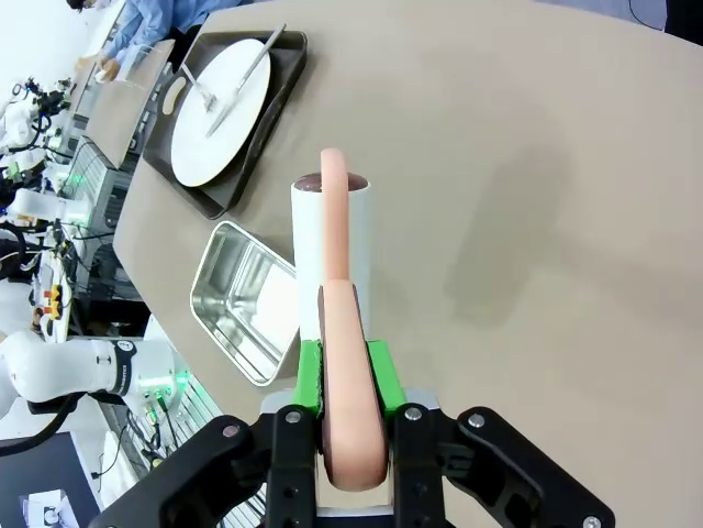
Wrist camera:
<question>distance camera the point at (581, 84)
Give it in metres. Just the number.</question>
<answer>0.28</answer>
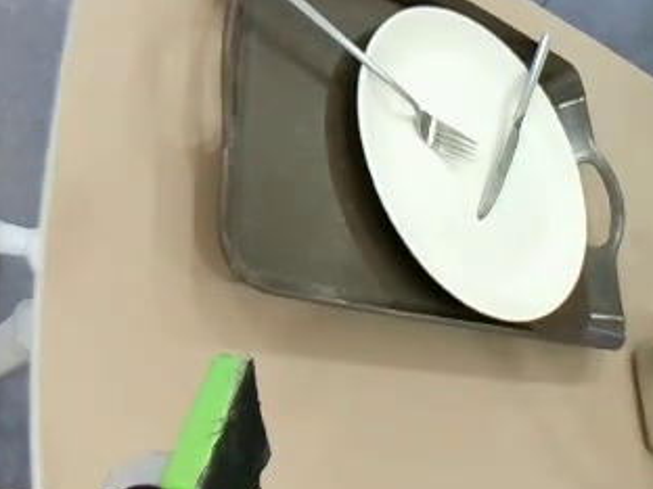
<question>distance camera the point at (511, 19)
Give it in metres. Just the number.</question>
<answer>0.69</answer>
